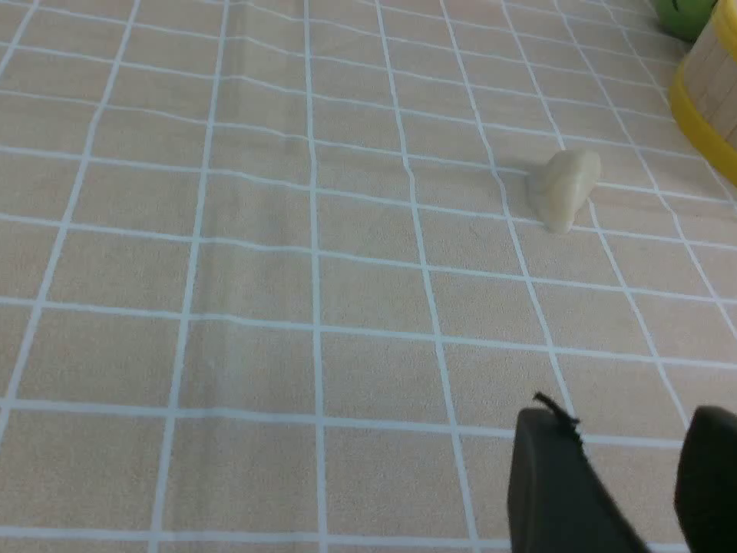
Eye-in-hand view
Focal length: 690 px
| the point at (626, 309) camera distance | 310 mm |
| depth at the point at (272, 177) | 309 mm |
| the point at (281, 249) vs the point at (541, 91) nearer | the point at (281, 249) |
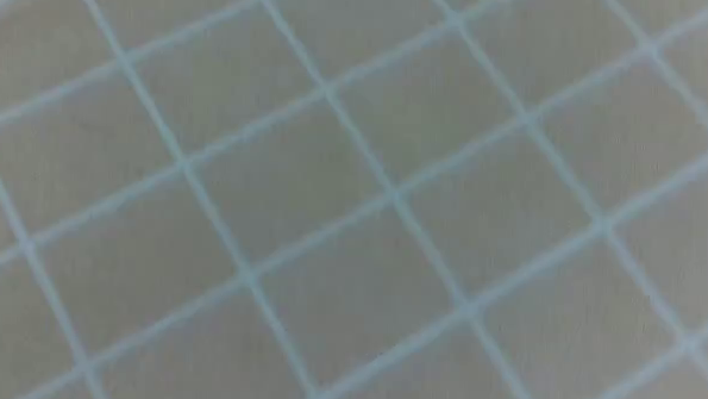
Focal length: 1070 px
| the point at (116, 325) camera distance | 297 mm |
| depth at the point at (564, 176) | 322 mm |
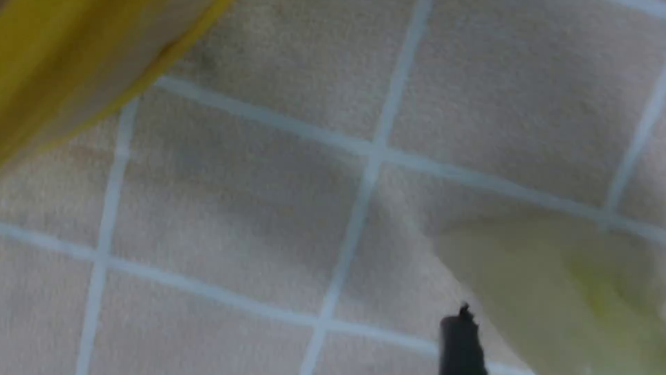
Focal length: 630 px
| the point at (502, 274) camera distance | 124 mm |
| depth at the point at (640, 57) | 114 mm |
